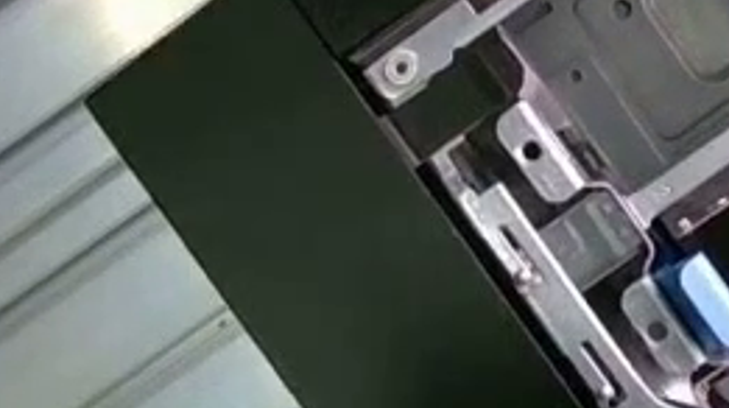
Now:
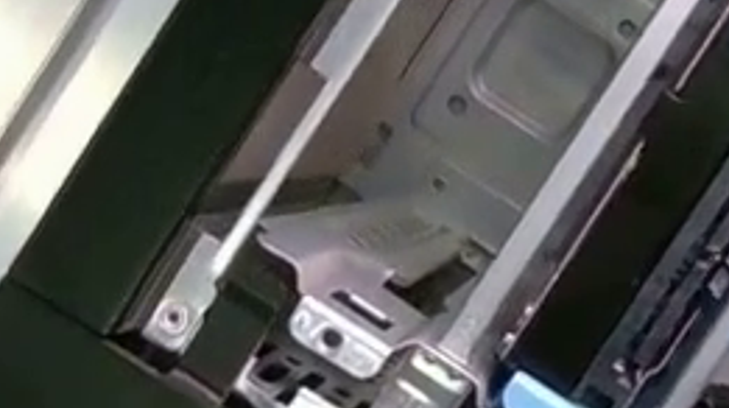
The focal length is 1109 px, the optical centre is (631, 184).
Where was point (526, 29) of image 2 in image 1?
out of view
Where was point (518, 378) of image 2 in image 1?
[697, 259]
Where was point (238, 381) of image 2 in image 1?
[437, 154]
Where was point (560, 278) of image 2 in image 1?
out of view
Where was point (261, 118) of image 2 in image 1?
out of view
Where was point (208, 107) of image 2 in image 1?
out of view
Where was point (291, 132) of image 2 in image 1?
out of view
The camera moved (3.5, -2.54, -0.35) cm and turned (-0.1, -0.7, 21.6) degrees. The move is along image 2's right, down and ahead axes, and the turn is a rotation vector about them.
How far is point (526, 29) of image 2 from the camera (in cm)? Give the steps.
Same point in image 1: out of view, so can't triangulate
Depth ≈ 33.6 cm
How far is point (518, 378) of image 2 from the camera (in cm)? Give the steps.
Same point in image 1: (697, 259)
Lens distortion: small
Without the rotation = (697, 259) rotated by (0.1, 0.7, -21.6) degrees = (733, 225)
Parallax in x = 733 - 518 = 215 px
Pixels from centre = 733 - 631 = 102 px
Depth = (focal length · move right - pixels from centre · move ahead) / parallax = (1109 · 3.5 - 102 · (-0.35)) / 215 = (3881.5 - (-35.7)) / 215 = 3917.2 / 215 = 18.2 cm
